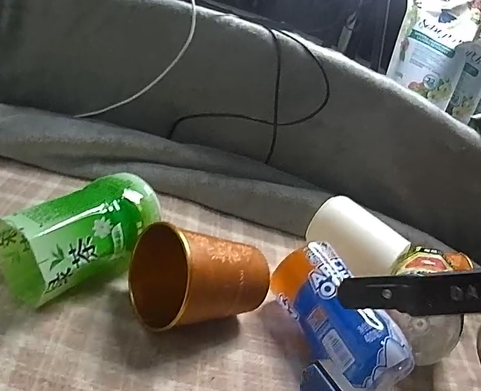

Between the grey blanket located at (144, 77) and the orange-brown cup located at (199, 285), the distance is two hundred fifty-six millimetres.
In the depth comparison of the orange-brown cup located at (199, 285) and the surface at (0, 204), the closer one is the orange-brown cup located at (199, 285).
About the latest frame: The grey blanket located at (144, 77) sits three hundred ninety-six millimetres from the camera.
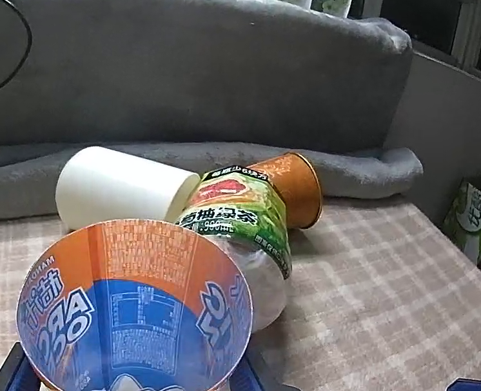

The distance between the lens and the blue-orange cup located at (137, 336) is one hundred thirty-four millimetres.
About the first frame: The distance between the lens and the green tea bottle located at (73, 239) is two hundred twenty-one millimetres.
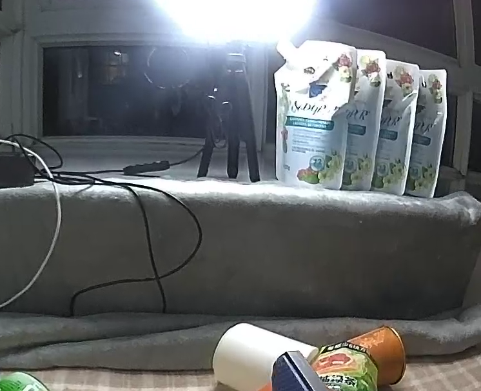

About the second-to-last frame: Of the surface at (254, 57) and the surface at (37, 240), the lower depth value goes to the surface at (37, 240).
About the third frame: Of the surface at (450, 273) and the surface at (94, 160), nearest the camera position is the surface at (450, 273).
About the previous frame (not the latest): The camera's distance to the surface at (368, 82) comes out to four hundred sixty-one millimetres.
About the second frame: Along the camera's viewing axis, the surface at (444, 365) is two hundred sixty-six millimetres out.
